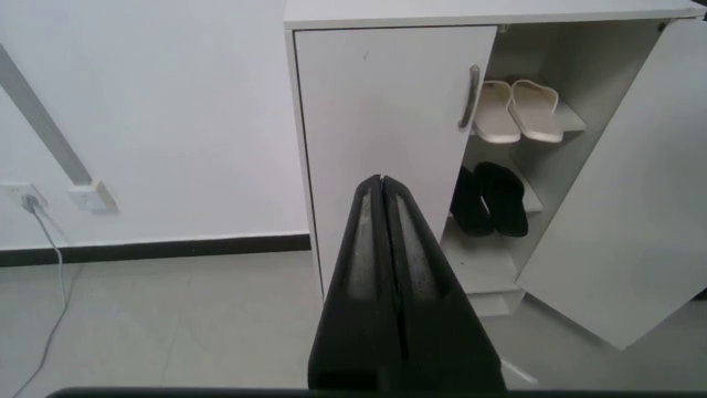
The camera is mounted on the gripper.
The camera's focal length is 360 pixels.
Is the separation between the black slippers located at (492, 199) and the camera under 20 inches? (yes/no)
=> No.
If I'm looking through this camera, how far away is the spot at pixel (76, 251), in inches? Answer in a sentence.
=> The camera is separated from the spot at pixel (76, 251) by 40 inches.
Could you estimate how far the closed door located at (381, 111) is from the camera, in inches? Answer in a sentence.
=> The closed door located at (381, 111) appears at a camera distance of 19 inches.
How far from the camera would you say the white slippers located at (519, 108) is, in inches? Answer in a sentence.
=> Relative to the camera, the white slippers located at (519, 108) sits at a depth of 24 inches.
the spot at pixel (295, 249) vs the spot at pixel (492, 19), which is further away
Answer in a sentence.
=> Comparing the spot at pixel (492, 19) and the spot at pixel (295, 249), the more distant object is the spot at pixel (295, 249).
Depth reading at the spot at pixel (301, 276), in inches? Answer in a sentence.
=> The camera is separated from the spot at pixel (301, 276) by 40 inches.
